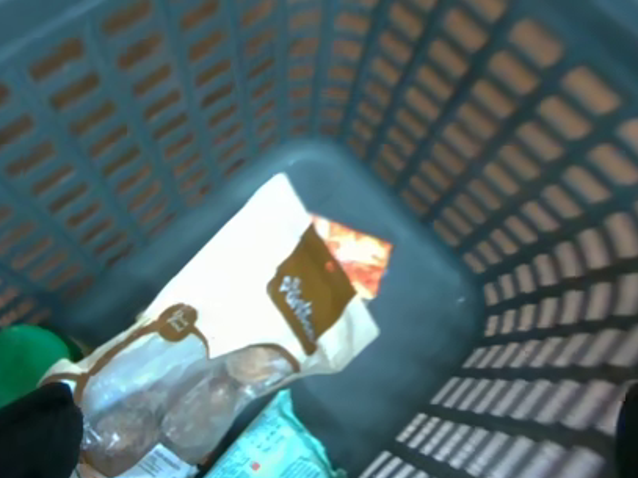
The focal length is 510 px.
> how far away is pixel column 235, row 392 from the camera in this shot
It's 13.1 in away.
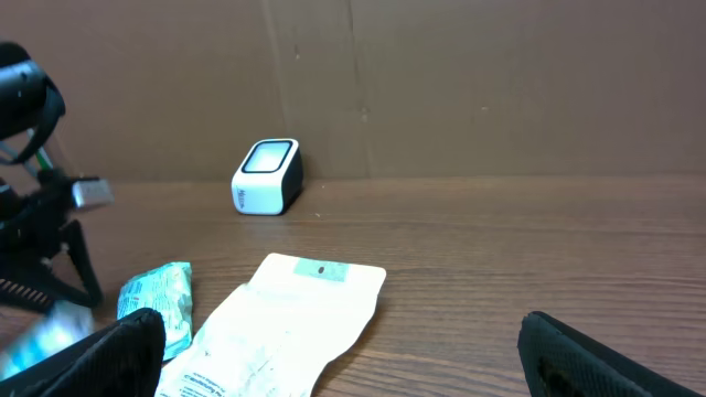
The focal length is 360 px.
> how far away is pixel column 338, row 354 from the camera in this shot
It's 11.6 in away.
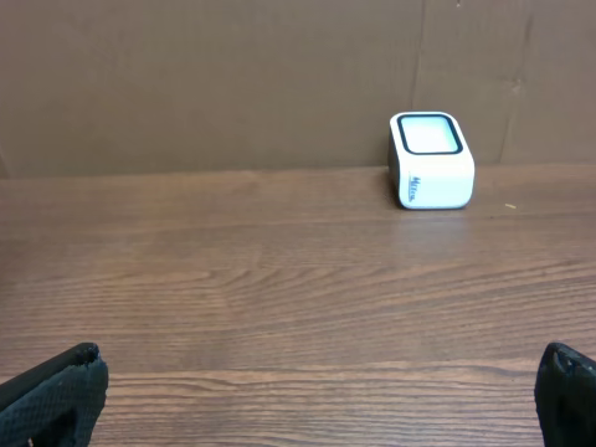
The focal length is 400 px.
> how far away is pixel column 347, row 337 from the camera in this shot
It's 12.7 in away.
